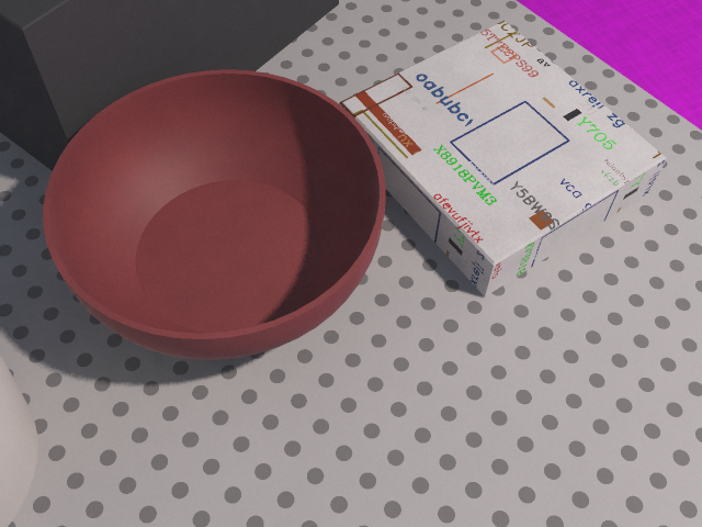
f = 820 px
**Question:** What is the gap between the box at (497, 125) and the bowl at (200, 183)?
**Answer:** 1.3 cm.

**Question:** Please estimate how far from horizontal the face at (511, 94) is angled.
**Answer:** 0 deg.

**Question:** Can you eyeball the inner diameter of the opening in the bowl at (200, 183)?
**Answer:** 10.0 cm.

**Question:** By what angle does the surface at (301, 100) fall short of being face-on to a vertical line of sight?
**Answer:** 87 deg.

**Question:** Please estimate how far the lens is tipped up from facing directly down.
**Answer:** 33 deg.

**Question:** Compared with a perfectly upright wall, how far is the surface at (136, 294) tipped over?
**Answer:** 54 deg.

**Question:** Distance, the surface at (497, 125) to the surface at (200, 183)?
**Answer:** 10.8 cm.

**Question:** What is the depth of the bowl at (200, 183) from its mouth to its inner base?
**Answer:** 3.4 cm.

